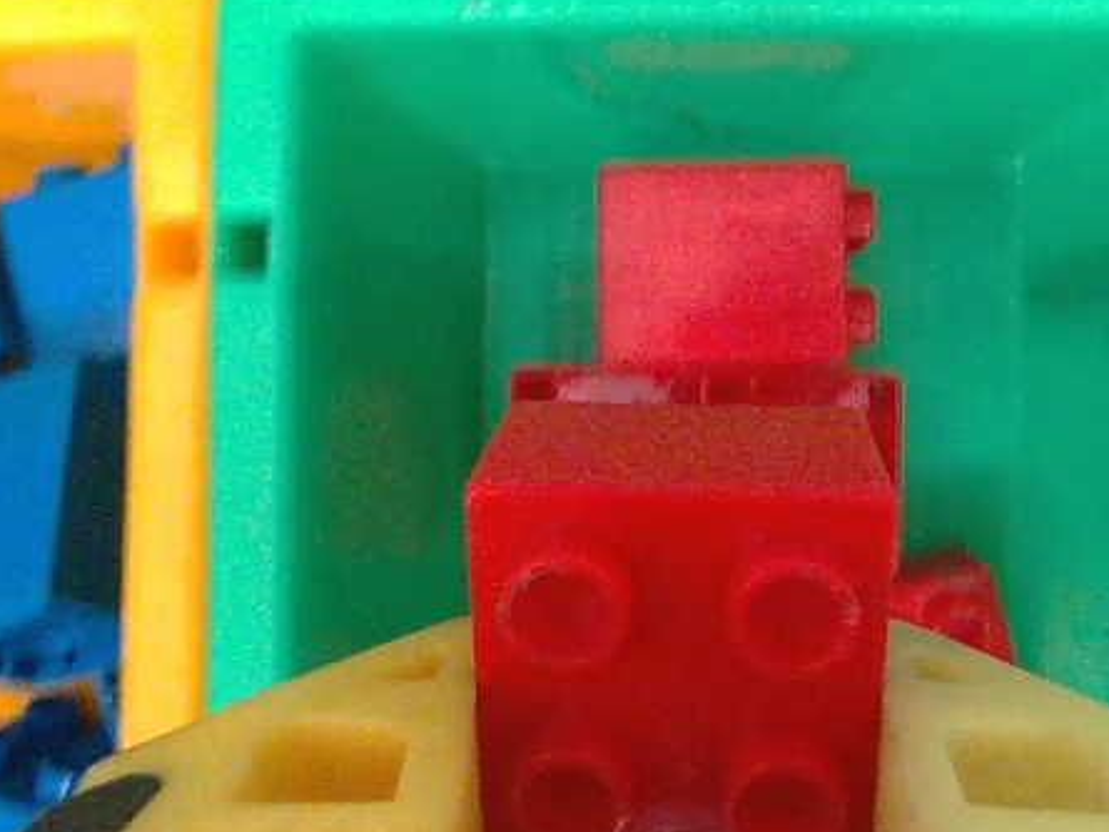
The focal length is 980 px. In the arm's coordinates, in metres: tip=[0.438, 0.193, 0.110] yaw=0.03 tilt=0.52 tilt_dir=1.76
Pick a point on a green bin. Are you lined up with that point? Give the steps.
Green bin: pixel (1072, 118)
Spot straight below the gripper: (679, 673)
Gap right in the picture ≈ 0.053 m
Gap up in the picture ≈ 0.066 m
Picture right, in the arm's axes = (cos(yaw), sin(yaw)) = (cos(0.03), sin(0.03)) = (1.000, 0.030)
Picture up, in the arm's axes = (-sin(yaw), cos(yaw)) = (-0.030, 1.000)
Move = gap right · picture right + gap up · picture up = 0.053 · (1.000, 0.030) + 0.066 · (-0.030, 1.000) = (0.051, 0.068) m
Goal = tip + move = (0.438, 0.193) + (0.051, 0.068) = (0.489, 0.261) m
Length of the move = √(0.051² + 0.068²) = 0.085 m
Lined up (within 0.02 m)? 0.085 ≥ 0.02, so no
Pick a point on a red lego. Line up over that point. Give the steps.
Red lego: pixel (684, 561)
Spot straight below the gripper: (679, 673)
Gap right in the picture ≈ 0.002 m
Gap up in the picture ≈ 0.016 m
Picture right, in the arm's axes = (cos(yaw), sin(yaw)) = (cos(0.03), sin(0.03)) = (1.000, 0.030)
Picture up, in the arm's axes = (-sin(yaw), cos(yaw)) = (-0.030, 1.000)
Move = gap right · picture right + gap up · picture up = 0.002 · (1.000, 0.030) + 0.016 · (-0.030, 1.000) = (0.002, 0.016) m
Goal = tip + move = (0.438, 0.193) + (0.002, 0.016) = (0.440, 0.209) m
Length of the move = √(0.002² + 0.016²) = 0.016 m
Already lined up (within 0.02 m)? 0.016 < 0.02, so yes
